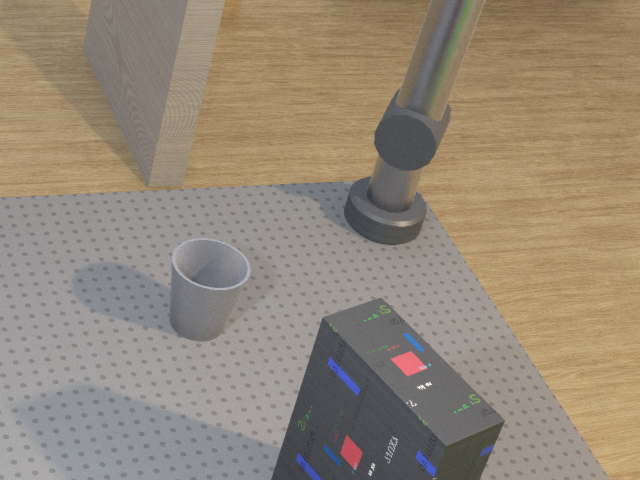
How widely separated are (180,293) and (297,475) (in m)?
0.24

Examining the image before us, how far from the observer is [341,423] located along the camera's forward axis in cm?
137.6

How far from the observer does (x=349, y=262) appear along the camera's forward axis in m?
1.79

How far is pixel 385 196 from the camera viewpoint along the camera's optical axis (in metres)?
1.81

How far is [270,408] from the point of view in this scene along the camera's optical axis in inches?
61.86

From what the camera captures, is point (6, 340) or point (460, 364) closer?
point (6, 340)

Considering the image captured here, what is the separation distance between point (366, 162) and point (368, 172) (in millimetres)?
36

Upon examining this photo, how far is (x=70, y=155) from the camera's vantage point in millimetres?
3172

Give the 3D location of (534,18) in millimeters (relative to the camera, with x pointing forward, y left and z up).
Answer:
(4110, -558, 576)

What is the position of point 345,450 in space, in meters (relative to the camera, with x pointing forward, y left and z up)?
(1.381, -0.022, -0.184)

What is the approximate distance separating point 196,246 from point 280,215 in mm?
220

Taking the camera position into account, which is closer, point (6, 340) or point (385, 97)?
point (6, 340)

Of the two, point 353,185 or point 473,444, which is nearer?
point 473,444

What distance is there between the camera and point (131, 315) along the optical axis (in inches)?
64.17

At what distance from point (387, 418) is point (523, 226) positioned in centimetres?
207.3

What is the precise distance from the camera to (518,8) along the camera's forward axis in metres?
4.13

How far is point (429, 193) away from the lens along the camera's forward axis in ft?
11.05

